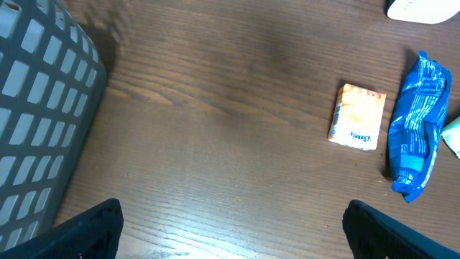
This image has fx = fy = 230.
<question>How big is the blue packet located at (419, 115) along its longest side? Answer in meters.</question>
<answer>0.173 m.</answer>
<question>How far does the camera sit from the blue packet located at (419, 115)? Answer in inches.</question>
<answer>11.8 in.</answer>
